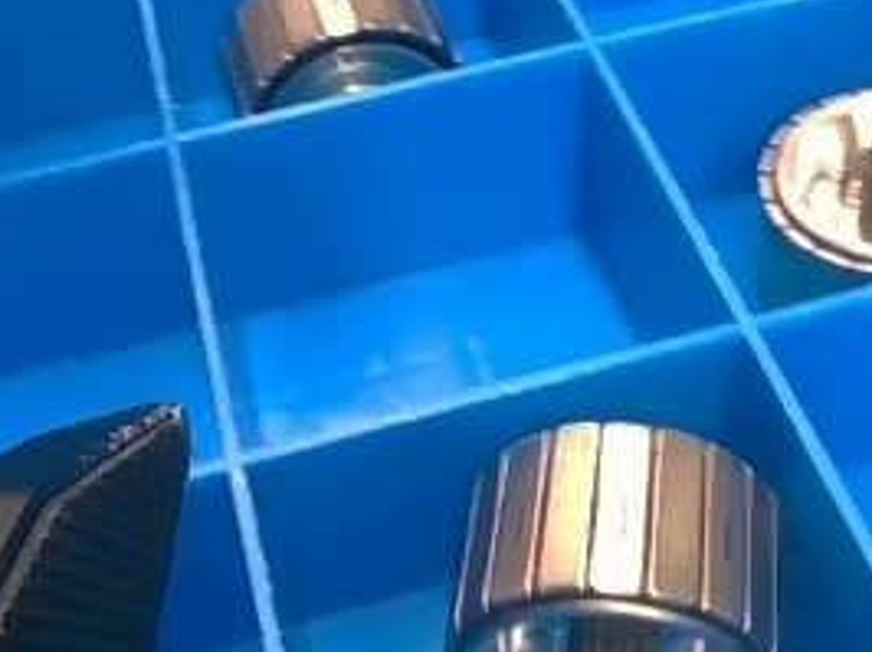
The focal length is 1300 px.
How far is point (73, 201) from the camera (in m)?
0.161
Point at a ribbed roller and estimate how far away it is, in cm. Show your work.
Pixel: (614, 578)
Edges: (457, 584), (778, 584)
Size in the image = 778 - 457 = 321 px
Actual size ≈ 3.3 cm
Depth = focal length * actual size / size in the image = 1300 * 3.3 / 321 = 13.4 cm
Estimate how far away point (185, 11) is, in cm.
19.8
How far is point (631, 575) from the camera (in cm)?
12.5
